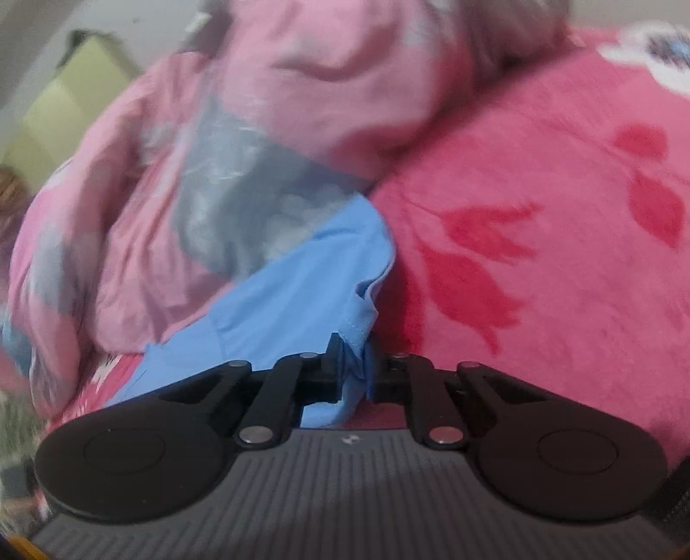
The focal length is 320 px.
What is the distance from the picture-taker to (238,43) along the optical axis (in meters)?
0.217

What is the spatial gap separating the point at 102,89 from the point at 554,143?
2.158m

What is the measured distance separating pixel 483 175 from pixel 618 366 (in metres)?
0.153

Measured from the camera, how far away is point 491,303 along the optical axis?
5.75 inches

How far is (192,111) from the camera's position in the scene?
0.357m

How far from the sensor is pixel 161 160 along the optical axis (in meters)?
0.397

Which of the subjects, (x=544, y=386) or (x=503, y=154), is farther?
(x=503, y=154)

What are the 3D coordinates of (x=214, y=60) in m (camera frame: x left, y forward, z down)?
(0.203, 0.376, -0.312)

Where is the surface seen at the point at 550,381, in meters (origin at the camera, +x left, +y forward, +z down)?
(-0.081, 0.106, 0.045)

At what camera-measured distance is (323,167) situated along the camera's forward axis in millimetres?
207

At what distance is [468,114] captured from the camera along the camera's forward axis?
0.797 feet

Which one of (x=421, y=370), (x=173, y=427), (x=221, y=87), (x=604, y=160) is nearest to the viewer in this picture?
(x=173, y=427)

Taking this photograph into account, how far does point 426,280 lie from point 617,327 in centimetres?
10.6

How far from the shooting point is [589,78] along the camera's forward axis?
0.201 metres

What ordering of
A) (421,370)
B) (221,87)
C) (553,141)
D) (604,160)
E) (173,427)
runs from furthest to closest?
(221,87), (553,141), (604,160), (421,370), (173,427)

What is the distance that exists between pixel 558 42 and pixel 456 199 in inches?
8.95

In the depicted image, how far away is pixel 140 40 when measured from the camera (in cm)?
141.6

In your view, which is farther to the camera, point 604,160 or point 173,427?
point 604,160

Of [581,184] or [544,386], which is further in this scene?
[581,184]

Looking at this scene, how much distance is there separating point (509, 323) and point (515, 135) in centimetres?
15.8

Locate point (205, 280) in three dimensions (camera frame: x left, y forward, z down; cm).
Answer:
(11.9, 24.6, 1.0)

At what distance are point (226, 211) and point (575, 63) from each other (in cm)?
37.3

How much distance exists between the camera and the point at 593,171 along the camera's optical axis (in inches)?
5.92
